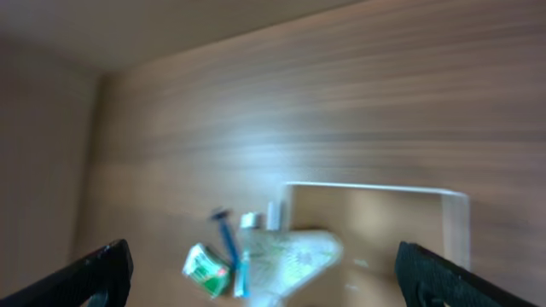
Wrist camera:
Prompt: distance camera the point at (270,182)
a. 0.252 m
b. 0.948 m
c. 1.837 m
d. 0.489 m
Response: d. 0.489 m

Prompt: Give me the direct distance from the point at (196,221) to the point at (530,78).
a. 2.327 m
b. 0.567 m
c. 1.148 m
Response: b. 0.567 m

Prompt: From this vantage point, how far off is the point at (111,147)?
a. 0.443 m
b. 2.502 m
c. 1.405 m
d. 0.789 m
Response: d. 0.789 m

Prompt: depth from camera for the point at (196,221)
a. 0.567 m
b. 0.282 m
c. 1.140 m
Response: a. 0.567 m

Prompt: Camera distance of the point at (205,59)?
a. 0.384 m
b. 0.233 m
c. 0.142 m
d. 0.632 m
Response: d. 0.632 m

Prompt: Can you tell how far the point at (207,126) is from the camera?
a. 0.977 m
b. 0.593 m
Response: b. 0.593 m

